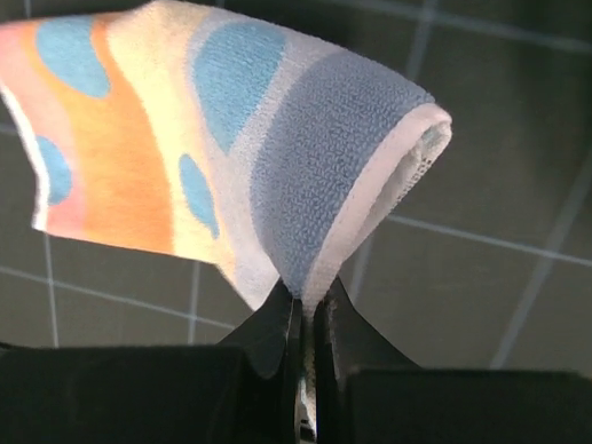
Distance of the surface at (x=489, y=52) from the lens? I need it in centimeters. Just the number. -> 22.1
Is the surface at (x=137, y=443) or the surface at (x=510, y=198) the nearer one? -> surface at (x=137, y=443)
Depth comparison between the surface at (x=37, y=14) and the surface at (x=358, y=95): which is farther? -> surface at (x=37, y=14)
